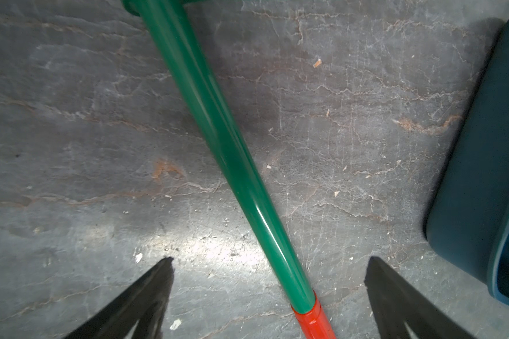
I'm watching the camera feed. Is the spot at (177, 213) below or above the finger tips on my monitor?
above
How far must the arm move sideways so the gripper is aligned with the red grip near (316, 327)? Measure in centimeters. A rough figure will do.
right: 4 cm
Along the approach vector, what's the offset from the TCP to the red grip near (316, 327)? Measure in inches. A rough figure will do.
1 in
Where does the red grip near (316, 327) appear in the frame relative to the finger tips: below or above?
below
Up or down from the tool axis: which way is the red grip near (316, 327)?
down
